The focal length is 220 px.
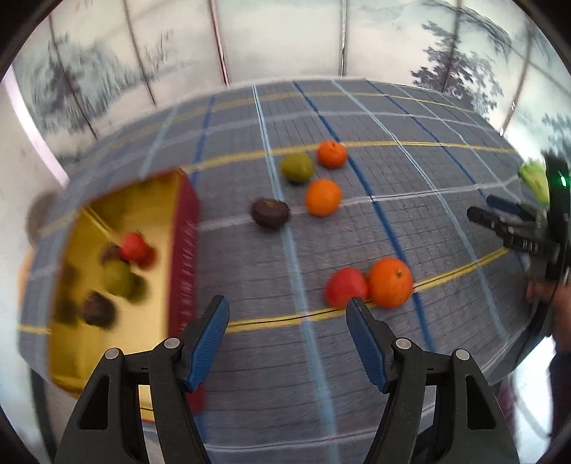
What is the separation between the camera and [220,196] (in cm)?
24.7

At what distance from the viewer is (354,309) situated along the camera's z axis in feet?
0.329

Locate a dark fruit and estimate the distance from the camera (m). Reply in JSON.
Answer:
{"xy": [270, 213], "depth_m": 0.196}

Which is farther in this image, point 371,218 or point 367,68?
point 367,68

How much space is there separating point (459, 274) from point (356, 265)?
0.397ft

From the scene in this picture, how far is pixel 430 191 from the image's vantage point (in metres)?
0.238

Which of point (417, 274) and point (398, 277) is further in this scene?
point (417, 274)

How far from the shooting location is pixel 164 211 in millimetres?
241

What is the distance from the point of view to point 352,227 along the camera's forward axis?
21.4 centimetres

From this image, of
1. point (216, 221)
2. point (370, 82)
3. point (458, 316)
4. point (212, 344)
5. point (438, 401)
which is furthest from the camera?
point (370, 82)

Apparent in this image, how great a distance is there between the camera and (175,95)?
2.623ft

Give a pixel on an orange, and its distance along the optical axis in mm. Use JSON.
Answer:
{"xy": [391, 282], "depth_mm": 150}

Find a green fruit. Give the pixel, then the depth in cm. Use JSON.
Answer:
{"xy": [297, 167], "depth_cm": 22.7}

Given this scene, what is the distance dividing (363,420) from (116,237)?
0.336 meters

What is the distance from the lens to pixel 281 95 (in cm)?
40.7

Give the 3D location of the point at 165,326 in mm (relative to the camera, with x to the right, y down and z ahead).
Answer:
(-80, 56, 122)

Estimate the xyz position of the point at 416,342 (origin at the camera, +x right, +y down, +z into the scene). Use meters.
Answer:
(0.111, 0.085, 0.149)

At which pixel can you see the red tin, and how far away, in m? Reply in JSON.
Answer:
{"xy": [186, 243], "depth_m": 0.184}

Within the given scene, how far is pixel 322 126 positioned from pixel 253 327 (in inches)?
12.28

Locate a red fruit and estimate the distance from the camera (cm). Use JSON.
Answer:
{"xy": [344, 287], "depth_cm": 15.7}

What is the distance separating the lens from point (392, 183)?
0.245 metres

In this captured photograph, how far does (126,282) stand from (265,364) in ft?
0.503
